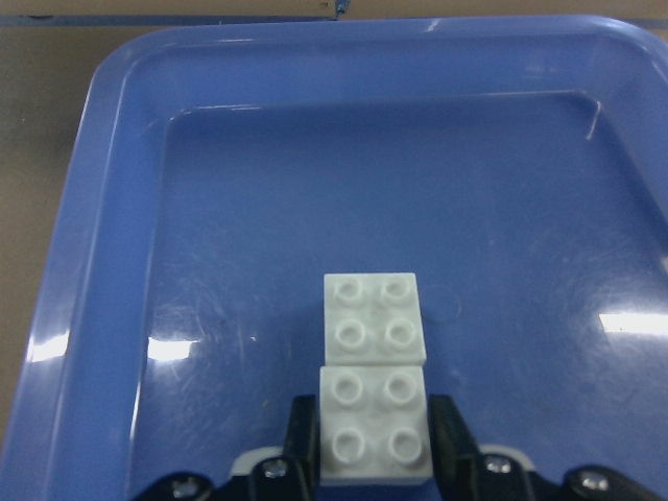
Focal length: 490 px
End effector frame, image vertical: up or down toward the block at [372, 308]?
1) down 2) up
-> 2
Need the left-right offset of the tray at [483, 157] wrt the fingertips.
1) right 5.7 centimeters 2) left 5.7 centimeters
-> 1
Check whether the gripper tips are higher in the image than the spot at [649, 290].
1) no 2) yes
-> 1
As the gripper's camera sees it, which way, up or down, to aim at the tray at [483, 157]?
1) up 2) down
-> 1
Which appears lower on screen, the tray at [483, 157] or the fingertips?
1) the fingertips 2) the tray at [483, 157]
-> 1
